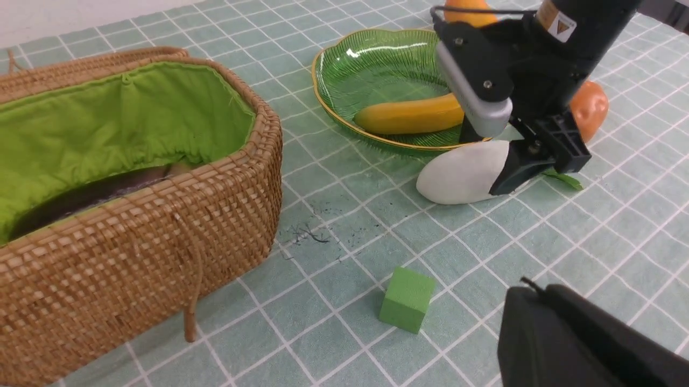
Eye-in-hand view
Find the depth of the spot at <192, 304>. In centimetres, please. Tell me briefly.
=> Close to 37.3 cm.
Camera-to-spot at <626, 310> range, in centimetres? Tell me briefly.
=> 44.5 cm from the camera.
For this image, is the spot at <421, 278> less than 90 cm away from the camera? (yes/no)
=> Yes.
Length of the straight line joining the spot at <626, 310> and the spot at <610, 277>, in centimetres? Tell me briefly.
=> My estimate is 3.6 cm.
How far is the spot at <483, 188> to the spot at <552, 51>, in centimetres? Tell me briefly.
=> Just about 15.8 cm.
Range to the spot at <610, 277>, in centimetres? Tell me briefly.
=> 47.0 cm, roughly.
